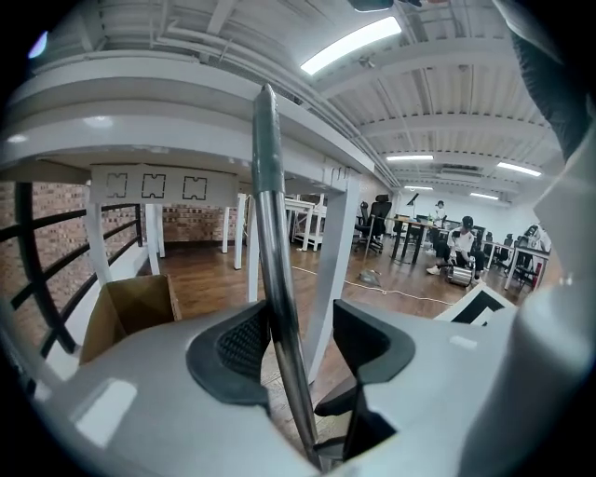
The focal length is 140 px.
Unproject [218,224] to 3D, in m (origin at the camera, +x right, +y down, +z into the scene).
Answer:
(-1.060, -0.149, 1.721)

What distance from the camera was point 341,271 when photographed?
0.311 m

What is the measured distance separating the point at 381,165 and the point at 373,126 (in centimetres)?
168.8

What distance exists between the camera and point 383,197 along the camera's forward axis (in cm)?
255.1

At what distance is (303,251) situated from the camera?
212.9 cm

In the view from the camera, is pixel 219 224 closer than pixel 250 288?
No

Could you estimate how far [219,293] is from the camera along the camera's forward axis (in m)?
0.886

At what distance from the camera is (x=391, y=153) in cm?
345.5

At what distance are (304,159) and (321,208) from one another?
1946 millimetres

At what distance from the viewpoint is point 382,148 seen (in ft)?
11.049

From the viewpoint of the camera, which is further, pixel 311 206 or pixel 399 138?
pixel 399 138

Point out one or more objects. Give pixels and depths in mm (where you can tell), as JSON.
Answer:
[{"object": "slanted white post", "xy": [331, 271], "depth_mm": 305}, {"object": "white beam", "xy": [168, 111]}]

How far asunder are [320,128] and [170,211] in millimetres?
1945

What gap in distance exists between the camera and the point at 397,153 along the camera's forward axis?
10.969 feet

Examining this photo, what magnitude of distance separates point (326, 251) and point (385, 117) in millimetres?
3513

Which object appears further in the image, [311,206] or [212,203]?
[311,206]

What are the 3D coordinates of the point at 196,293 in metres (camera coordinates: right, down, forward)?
(-0.718, 0.400, 0.824)

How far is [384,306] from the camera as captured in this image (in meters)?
0.959
